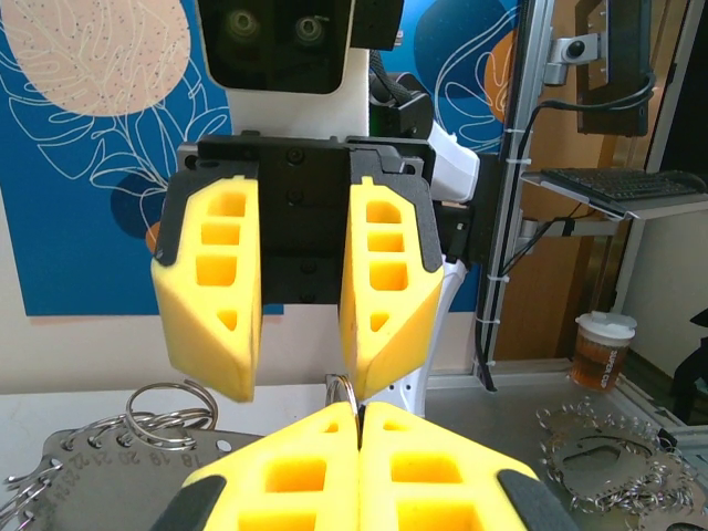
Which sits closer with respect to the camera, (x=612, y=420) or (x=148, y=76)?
(x=148, y=76)

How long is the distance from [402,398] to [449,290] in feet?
0.418

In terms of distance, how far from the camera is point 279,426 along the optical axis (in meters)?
0.672

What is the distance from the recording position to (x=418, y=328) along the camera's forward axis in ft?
0.376

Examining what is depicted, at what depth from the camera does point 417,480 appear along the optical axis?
0.073 metres

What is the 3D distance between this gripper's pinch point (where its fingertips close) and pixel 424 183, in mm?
83

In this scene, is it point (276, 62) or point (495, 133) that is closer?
point (276, 62)

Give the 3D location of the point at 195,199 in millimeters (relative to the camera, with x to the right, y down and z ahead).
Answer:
(-47, -19, 127)

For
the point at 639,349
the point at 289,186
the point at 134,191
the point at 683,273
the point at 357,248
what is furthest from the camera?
the point at 639,349

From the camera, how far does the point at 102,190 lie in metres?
0.660

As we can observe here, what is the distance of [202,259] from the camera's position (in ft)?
0.373

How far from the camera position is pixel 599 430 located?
65.6 cm

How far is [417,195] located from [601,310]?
109.1cm

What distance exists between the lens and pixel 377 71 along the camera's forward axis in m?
0.270

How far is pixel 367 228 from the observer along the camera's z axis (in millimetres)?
127

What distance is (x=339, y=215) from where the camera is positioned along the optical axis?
0.162 metres

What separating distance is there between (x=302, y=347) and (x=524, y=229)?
441 millimetres

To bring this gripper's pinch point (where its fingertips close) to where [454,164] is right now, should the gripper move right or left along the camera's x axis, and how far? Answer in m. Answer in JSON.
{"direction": "right", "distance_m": 0.094}

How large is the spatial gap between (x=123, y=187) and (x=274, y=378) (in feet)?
1.351

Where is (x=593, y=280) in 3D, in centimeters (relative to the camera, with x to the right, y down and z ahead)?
(57.0, 3.7, 103.1)

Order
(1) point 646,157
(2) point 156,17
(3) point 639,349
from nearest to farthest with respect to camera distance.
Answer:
(2) point 156,17, (1) point 646,157, (3) point 639,349

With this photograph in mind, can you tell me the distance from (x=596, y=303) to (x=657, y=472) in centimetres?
53.0

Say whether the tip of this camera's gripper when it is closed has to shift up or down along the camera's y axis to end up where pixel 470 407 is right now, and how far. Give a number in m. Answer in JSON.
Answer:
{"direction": "down", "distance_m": 0.208}

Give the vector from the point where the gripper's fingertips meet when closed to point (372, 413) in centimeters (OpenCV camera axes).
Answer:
(0.2, -0.6, -0.9)

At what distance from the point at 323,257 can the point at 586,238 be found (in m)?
1.010

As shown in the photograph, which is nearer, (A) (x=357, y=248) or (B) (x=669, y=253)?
(A) (x=357, y=248)

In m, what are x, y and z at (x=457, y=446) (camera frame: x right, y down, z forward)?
(0.017, 0.030, 0.071)
